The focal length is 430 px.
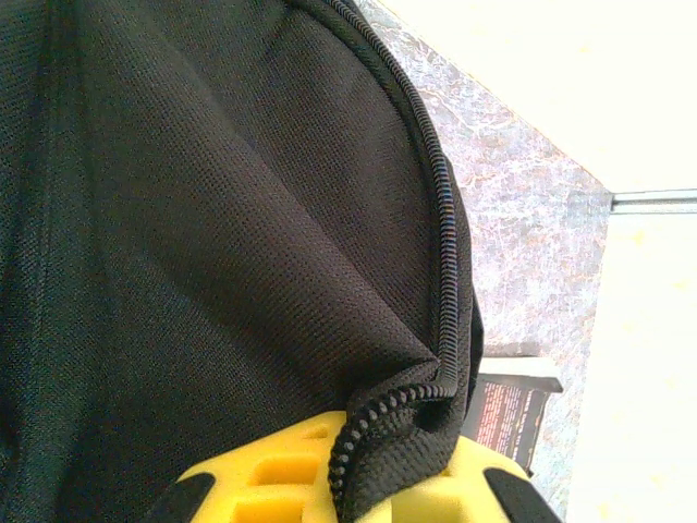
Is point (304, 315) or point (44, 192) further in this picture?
point (44, 192)

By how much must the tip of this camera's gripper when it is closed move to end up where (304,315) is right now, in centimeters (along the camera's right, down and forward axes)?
(-1.0, -2.2, 0.7)

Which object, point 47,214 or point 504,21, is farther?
point 504,21

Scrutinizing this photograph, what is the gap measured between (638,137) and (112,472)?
585mm

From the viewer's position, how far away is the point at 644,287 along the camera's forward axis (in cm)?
66.2

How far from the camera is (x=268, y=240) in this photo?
0.348ft

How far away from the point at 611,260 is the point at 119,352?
76.8cm

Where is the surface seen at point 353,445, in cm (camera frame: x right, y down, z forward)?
(0.1, 2.7, 6.2)

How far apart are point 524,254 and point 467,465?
0.454 m

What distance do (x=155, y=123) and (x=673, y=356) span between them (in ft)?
2.478

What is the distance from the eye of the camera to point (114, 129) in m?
0.116

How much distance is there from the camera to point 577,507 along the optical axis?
653 millimetres

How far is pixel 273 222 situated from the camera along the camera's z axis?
0.108 m

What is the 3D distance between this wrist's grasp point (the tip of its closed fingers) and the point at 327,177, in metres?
0.071

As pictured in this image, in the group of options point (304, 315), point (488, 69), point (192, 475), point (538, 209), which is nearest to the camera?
point (192, 475)

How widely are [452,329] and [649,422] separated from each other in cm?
71.5

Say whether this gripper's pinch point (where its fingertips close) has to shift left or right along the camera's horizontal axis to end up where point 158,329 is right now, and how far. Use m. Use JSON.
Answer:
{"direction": "left", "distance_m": 0.056}

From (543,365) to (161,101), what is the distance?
49.3 cm

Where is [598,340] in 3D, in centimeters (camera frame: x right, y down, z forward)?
(38.9, 11.9, 64.8)

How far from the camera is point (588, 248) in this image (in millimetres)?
596

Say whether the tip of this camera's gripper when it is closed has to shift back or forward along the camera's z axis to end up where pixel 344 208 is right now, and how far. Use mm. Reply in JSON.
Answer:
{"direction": "forward", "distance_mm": 31}

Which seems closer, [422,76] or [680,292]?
[422,76]

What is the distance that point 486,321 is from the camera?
1.428 feet

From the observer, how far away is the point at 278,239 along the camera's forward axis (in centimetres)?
10.6

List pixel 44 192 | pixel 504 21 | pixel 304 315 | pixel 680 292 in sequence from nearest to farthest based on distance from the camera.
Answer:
pixel 304 315 → pixel 44 192 → pixel 504 21 → pixel 680 292

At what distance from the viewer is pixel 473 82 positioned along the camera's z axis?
0.393 meters

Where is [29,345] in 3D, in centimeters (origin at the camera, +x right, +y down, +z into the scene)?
(-9.1, 2.4, 12.3)
